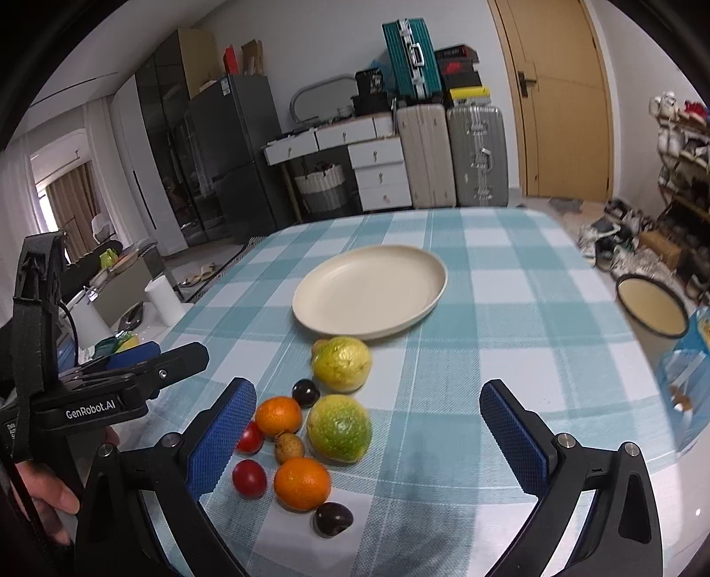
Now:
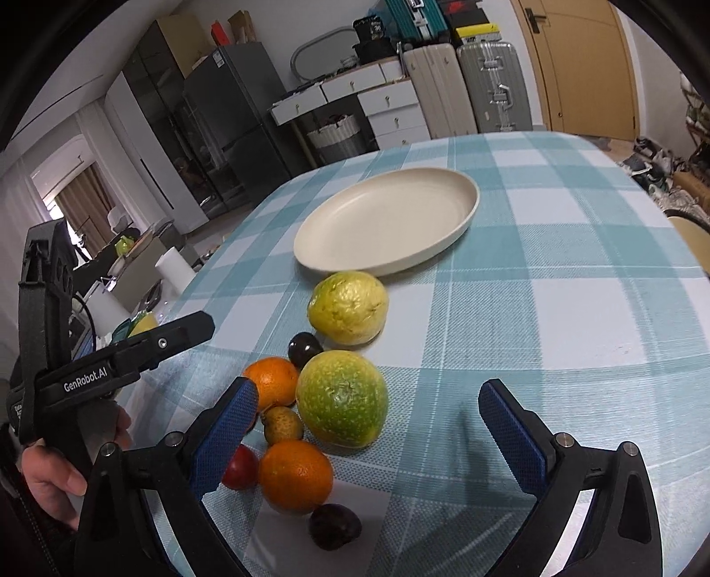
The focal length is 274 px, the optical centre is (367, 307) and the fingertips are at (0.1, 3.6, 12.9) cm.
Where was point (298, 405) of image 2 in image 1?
[308, 431]
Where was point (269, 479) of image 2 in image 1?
[284, 484]
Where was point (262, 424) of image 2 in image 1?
[273, 445]
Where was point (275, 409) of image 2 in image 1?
[286, 435]
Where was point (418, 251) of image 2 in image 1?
[397, 324]
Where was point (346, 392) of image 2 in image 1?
[347, 422]
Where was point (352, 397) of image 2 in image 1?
[351, 425]
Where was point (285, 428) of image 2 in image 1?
[295, 448]
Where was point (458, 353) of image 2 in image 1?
[421, 401]
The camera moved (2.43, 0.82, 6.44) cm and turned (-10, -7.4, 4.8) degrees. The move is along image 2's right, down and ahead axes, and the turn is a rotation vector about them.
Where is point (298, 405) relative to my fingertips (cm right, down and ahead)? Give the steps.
In image 1: (308, 431)
Lens distortion: small
With the camera's turn undone = (308, 431) rotated by (10, 7.4, -4.8) degrees = (354, 378)
Disparity in x = 354 - 298 = 56 px
Pixels from centre = 354 - 367 = -13 px
Depth = (focal length * move right - pixels from centre * move ahead) / disparity = (274 * 2.43 - (-13) * 6.44) / 56 = (665.82 - (-83.72)) / 56 = 749.54 / 56 = 13.4 cm
Right of the camera ≈ -3.6 cm
Down from the camera ≈ 5.2 cm
Offset = (right, down, depth) - fingertips = (-3.6, 5.2, 13.4) - (0.1, 3.6, 12.9) = (-3.7, 1.6, 0.5) cm
Would closing now pinch that exact spot? maybe
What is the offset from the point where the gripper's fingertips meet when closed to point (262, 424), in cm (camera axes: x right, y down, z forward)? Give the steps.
In image 1: (273, 445)
Lens distortion: large, but it has little effect on this depth
With the camera's turn undone = (273, 445) rotated by (10, 7.4, -4.8) degrees = (325, 391)
Disparity in x = 325 - 262 = 63 px
Pixels from centre = 325 - 367 = -42 px
Depth = (focal length * move right - pixels from centre * move ahead) / disparity = (274 * 2.43 - (-42) * 6.44) / 63 = (665.82 - (-270.48)) / 63 = 936.3 / 63 = 14.9 cm
Right of the camera ≈ -6.5 cm
Down from the camera ≈ 7.2 cm
Offset = (right, down, depth) - fingertips = (-6.5, 7.2, 14.9) - (0.1, 3.6, 12.9) = (-6.6, 3.6, 2.0) cm
Would closing now pinch that exact spot? no
